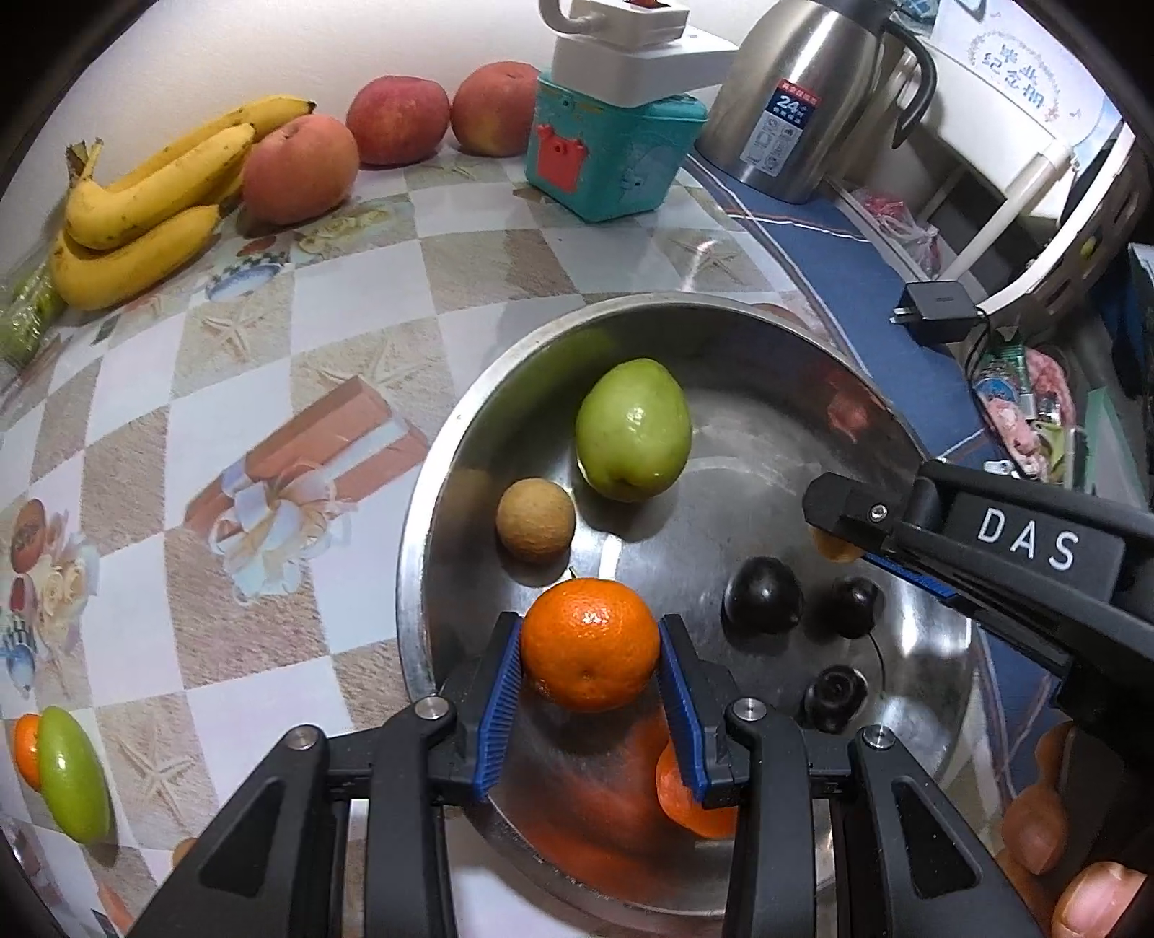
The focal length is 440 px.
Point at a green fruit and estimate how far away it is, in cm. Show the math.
Position in the image: (633, 431)
Endpoints: (574, 430), (692, 430)
Size in the image = 692 - 574 = 118 px
Actual size ≈ 3.8 cm
Distance from the camera = focal length × actual size / size in the image = 440 × 3.8 / 118 = 14.2 cm
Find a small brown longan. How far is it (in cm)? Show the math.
Position in the image: (536, 520)
Endpoints: (523, 564), (547, 479)
Size in the image = √((547 - 523)² + (564 - 479)²) = 88 px
Actual size ≈ 2.7 cm
Distance from the camera = focal length × actual size / size in the image = 440 × 2.7 / 88 = 13.5 cm
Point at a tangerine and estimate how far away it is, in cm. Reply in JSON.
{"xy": [590, 643], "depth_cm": 9.8}
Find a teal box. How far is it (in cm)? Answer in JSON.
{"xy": [610, 156], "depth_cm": 17.3}
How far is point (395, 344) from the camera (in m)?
0.159
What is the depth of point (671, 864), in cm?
10.4
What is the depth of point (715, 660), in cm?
14.5
